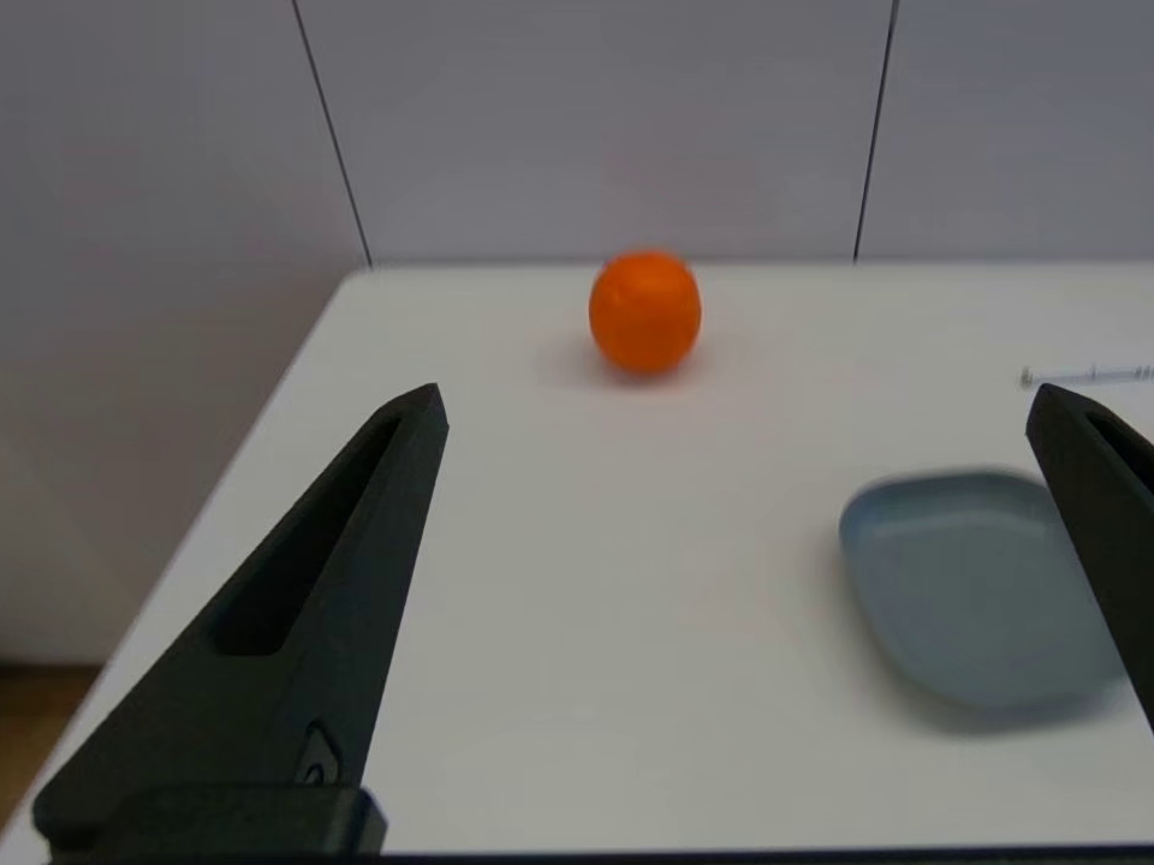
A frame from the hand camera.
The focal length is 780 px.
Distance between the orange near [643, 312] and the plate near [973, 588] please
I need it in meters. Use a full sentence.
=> A string stretched from the orange near [643, 312] to the plate near [973, 588] would measure 0.247 m.
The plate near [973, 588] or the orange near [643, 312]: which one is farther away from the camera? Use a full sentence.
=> Between the plate near [973, 588] and the orange near [643, 312], the object deeper in the scene is the orange.
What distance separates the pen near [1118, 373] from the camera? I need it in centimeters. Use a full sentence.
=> From the lens, the pen near [1118, 373] is about 52.0 cm away.
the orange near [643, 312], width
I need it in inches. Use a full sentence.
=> The physical width of the orange near [643, 312] comes out to 2.8 in.
